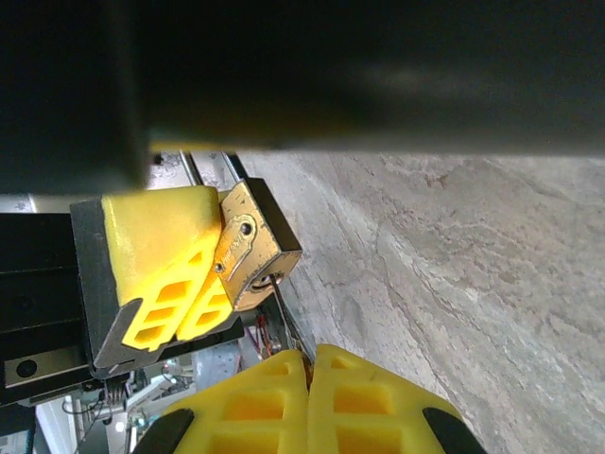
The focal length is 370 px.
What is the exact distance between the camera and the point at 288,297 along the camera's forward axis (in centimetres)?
35.1

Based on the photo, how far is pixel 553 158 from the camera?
0.283 feet

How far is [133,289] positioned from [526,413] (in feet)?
0.380

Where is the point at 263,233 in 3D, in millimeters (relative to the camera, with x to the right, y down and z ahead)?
(-10, 2, 93)

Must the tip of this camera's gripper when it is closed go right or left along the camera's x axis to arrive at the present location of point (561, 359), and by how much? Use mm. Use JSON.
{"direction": "right", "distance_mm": 64}

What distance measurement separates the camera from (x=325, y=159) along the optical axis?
0.218 meters

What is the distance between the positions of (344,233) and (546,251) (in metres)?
0.122

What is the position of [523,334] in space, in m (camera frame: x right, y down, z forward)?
(0.061, 0.030, 0.102)

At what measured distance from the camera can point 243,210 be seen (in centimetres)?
9.7

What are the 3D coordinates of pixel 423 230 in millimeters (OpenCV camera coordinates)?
(45, 1, 139)

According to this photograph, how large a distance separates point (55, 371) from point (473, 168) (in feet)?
0.489

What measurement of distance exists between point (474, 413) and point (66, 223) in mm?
166

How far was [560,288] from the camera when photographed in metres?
0.090

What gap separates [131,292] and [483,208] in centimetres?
10.3

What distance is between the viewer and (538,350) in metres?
0.098

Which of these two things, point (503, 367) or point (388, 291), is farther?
point (388, 291)

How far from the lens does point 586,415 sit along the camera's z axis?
0.288 ft

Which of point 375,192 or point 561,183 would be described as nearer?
point 561,183

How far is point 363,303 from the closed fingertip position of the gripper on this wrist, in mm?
108

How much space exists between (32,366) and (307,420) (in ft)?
0.354

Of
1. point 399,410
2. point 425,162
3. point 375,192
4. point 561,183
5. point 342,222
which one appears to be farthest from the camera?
point 342,222

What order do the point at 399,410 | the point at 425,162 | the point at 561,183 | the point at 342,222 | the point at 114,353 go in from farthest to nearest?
the point at 342,222
the point at 425,162
the point at 114,353
the point at 561,183
the point at 399,410

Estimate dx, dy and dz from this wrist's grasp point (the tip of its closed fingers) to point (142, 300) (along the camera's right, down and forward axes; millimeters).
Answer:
(-46, -15, 8)

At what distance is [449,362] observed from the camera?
13.5cm

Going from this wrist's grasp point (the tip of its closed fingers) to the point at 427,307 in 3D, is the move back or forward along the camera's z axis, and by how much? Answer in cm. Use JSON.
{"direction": "forward", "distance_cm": 4.9}

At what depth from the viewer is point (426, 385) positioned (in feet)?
0.494
